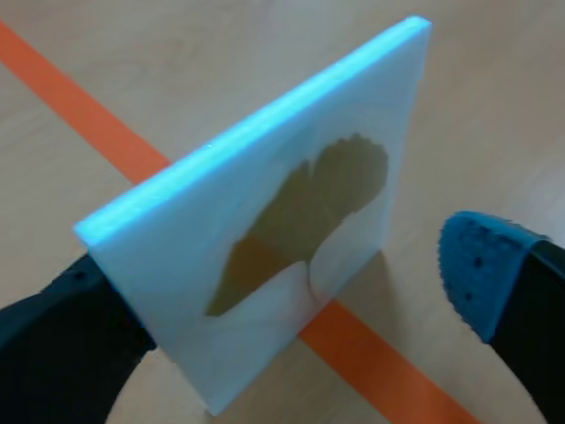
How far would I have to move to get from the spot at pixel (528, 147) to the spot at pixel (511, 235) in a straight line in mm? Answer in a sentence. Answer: My estimate is 130 millimetres.
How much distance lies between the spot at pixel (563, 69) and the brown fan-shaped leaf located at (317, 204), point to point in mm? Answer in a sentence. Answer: They're about 200 millimetres apart.
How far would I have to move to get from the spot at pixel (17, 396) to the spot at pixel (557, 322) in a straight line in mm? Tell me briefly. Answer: Approximately 97 millimetres.
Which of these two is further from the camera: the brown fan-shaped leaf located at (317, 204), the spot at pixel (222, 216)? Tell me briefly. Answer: The brown fan-shaped leaf located at (317, 204), by depth.
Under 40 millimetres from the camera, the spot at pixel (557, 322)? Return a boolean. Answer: false
